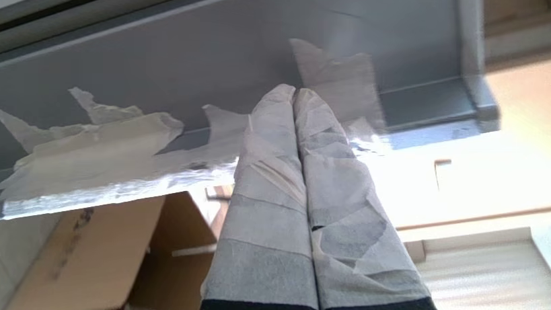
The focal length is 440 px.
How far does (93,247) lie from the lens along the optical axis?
1.332 m

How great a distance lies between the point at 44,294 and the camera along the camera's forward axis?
1.260 meters

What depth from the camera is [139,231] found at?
130.1 cm

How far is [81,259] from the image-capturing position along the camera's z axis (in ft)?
4.299

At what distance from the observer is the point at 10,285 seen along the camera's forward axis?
1.269 metres

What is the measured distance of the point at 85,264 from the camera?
4.236 feet

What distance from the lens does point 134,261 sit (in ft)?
3.996
